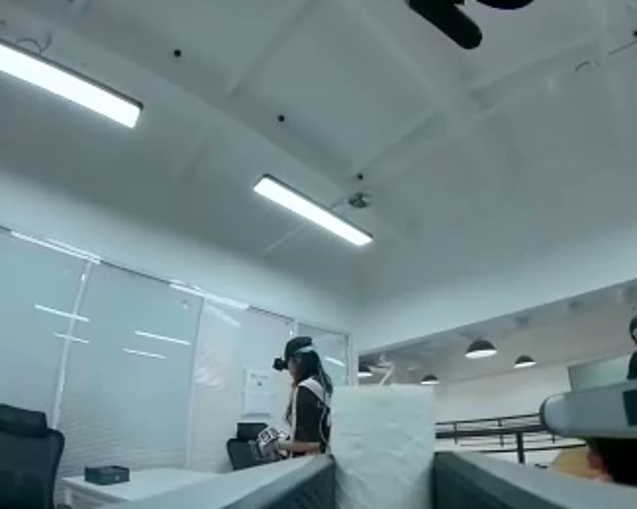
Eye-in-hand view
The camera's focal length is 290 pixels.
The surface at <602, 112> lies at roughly 1.95 meters from the camera.
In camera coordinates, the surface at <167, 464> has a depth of 1.90 meters.
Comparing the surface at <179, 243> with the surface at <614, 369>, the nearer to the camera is the surface at <179, 243>.
